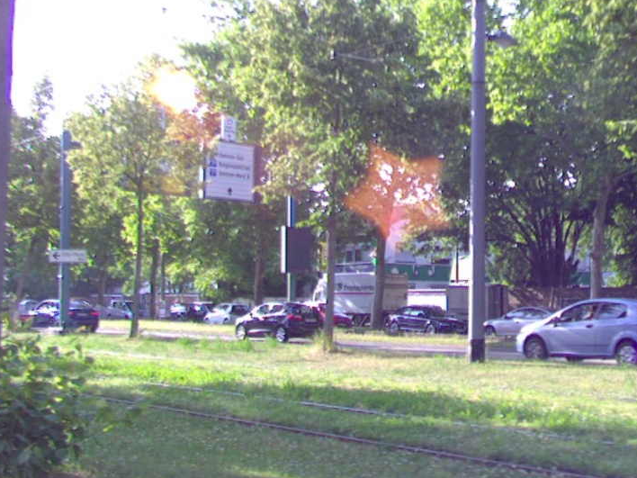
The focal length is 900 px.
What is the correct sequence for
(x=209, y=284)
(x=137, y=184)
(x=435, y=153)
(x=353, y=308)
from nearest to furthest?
(x=435, y=153), (x=137, y=184), (x=353, y=308), (x=209, y=284)

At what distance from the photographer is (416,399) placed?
11523 mm

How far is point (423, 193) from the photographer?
3688 cm

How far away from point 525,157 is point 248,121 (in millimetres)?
14009

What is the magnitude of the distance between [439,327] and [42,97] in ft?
58.5

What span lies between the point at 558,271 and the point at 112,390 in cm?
3995

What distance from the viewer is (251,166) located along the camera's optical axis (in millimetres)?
37656

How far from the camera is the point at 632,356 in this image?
17605 mm

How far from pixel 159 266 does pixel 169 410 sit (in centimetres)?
4185

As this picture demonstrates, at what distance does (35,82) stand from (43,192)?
521 cm

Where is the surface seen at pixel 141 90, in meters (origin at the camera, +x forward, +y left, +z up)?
(29.72, 5.24, 4.43)

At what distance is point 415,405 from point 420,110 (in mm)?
11036

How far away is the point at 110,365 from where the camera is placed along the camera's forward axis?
18.7 m

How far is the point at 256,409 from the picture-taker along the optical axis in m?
11.2

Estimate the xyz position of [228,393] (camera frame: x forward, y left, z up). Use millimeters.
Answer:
(13623, 1266, -2201)

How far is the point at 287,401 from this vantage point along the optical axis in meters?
12.3

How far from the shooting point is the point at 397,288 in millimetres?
58003

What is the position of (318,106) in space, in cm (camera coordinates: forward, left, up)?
(1943, -7, 271)

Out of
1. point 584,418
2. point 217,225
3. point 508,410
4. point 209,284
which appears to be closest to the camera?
point 584,418

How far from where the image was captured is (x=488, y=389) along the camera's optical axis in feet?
42.9

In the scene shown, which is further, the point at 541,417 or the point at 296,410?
the point at 296,410

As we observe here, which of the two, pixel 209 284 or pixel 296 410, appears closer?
pixel 296 410

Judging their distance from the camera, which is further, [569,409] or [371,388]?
[371,388]
